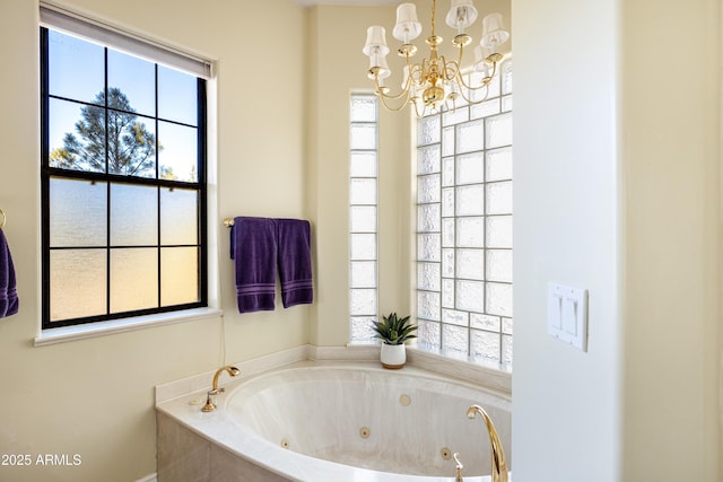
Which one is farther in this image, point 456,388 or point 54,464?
point 456,388

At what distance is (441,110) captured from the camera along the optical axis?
2684 millimetres

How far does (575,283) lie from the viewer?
2.37ft

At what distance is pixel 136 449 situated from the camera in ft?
6.54

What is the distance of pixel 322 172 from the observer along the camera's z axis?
9.26 feet

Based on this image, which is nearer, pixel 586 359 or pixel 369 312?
pixel 586 359

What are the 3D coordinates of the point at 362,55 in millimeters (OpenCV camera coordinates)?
(4, -1383, 2816)

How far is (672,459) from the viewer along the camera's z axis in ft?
1.94

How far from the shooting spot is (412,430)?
2373mm

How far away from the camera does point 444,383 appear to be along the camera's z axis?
240cm

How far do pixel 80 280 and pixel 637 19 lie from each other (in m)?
2.35

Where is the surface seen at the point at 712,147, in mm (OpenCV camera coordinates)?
(536, -143, 577)

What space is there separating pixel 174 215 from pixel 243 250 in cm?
45

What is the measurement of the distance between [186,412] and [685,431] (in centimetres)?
208

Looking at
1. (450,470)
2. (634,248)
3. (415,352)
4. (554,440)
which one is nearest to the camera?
(634,248)

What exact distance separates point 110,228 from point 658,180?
7.51 ft

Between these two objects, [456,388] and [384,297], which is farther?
[384,297]

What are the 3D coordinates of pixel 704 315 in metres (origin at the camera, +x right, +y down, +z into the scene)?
(0.53, 0.12, 0.58)

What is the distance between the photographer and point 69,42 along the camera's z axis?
6.19 ft

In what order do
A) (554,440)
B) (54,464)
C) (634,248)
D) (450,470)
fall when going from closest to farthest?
(634,248) < (554,440) < (54,464) < (450,470)

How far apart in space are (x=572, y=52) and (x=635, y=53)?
0.52ft

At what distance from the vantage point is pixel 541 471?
850 mm

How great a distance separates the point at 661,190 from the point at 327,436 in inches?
94.1
